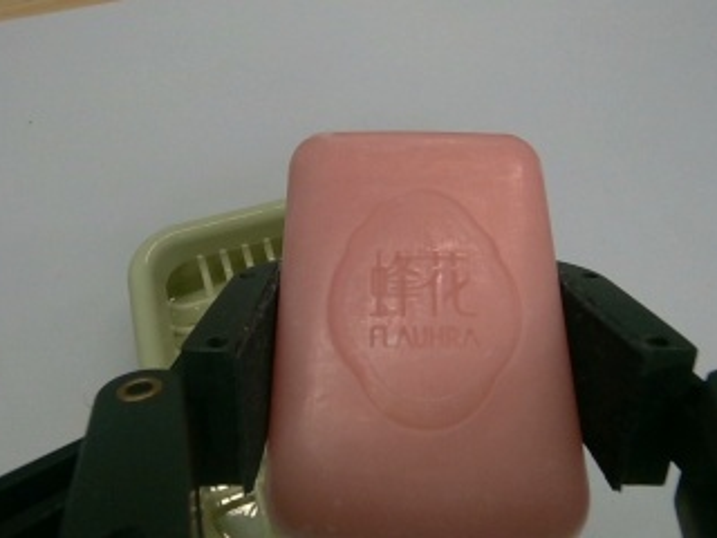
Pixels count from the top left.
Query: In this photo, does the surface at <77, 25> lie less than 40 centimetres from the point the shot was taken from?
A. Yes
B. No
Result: A.
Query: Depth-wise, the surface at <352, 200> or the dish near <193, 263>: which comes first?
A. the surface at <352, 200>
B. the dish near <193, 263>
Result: A.
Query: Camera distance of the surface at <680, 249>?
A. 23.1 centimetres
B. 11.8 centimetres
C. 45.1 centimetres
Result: A.
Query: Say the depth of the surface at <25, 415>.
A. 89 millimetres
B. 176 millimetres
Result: B.
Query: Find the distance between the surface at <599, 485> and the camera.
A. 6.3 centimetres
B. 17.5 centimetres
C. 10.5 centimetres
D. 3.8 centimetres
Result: B.
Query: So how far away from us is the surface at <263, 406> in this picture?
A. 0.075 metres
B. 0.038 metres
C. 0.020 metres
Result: A.
